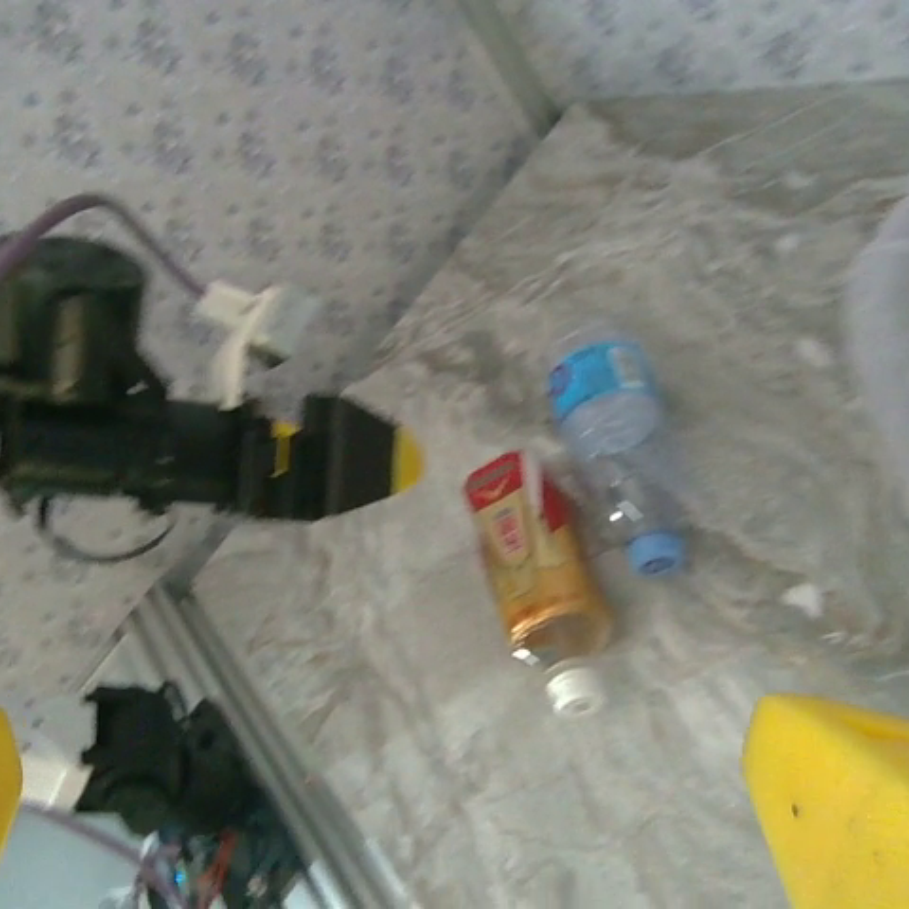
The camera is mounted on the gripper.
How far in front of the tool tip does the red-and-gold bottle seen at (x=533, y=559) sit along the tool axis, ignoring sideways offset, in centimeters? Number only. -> 32.6
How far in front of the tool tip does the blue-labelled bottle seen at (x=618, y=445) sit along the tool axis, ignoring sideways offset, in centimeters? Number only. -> 39.3
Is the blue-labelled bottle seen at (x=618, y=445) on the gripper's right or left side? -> right
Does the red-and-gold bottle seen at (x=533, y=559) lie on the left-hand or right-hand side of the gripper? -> right
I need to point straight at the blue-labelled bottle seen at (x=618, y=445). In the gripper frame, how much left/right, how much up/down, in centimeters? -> right 16.9; down 13.9
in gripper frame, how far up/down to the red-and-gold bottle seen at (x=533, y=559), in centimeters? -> down 18.8
